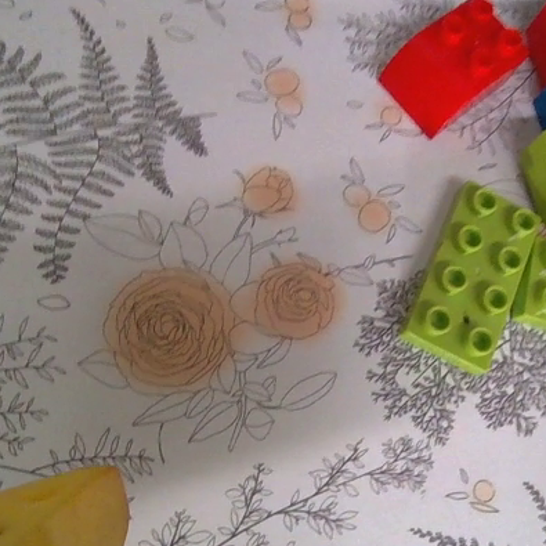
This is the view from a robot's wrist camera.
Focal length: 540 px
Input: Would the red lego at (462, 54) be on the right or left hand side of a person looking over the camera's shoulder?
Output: right
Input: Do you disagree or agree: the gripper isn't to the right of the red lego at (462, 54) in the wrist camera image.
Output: agree
